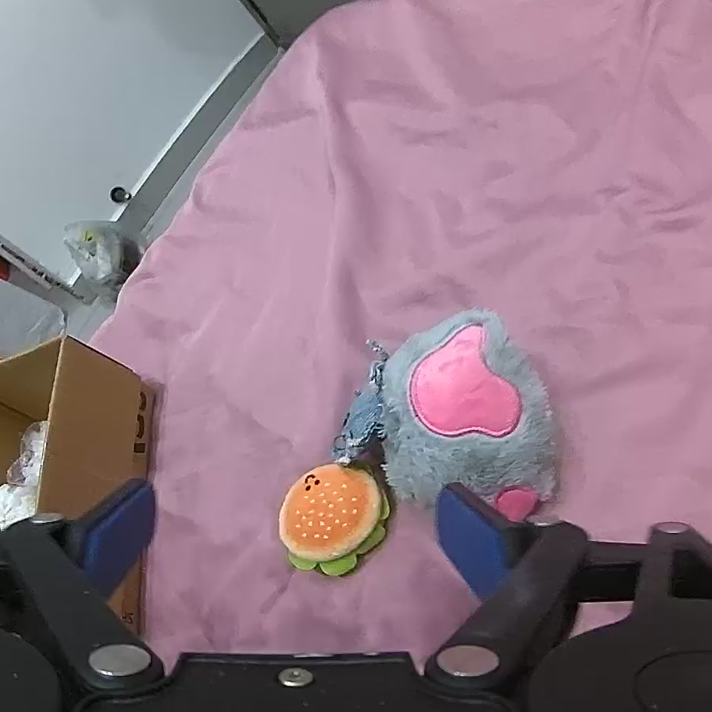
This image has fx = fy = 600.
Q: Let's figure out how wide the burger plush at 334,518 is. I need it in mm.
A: 58mm
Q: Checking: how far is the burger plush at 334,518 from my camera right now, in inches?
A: 11.4in
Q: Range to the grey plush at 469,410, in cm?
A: 22.6cm
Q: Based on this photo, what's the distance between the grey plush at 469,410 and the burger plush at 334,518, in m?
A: 0.101m
